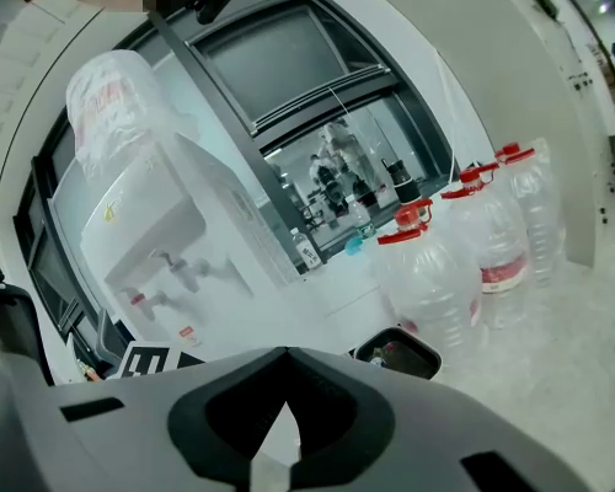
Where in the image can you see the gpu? can't see any gpu
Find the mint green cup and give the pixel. not visible
